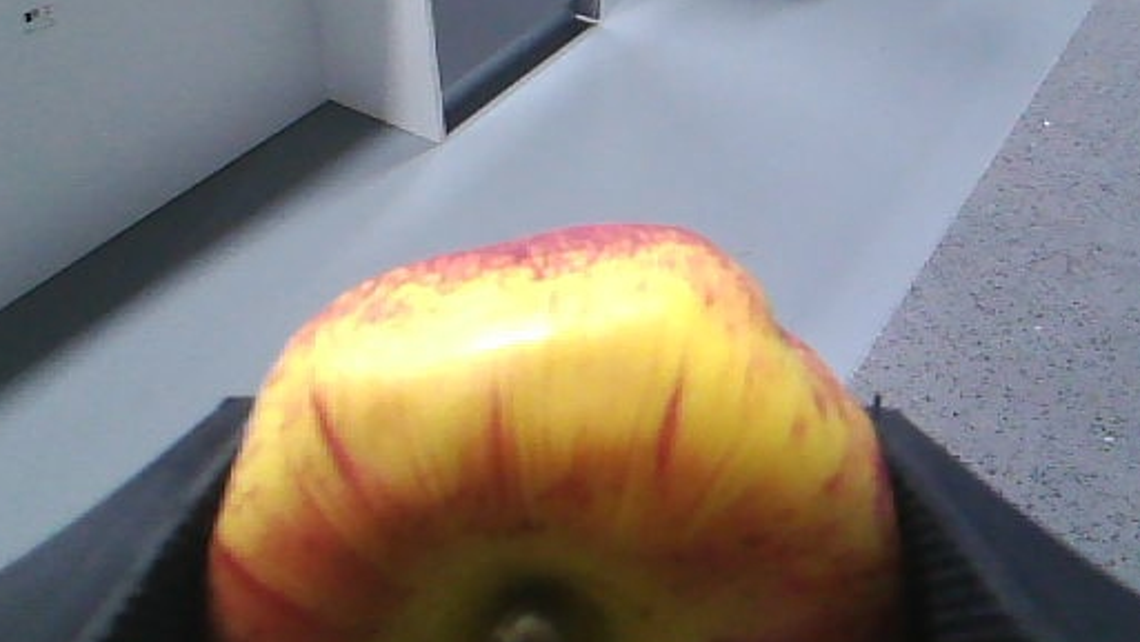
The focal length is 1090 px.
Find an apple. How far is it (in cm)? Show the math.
Position in the image: (556, 518)
Opposite edges: (223, 499), (890, 499)
Size in pixels = 890 - 223 = 667 px
True size: about 5.7 cm
Distance = focal length * true size / size in pixels = 1090 * 5.7 / 667 = 9.3 cm
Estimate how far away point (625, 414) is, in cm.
8.7
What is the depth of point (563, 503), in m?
0.09
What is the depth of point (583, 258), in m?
0.10
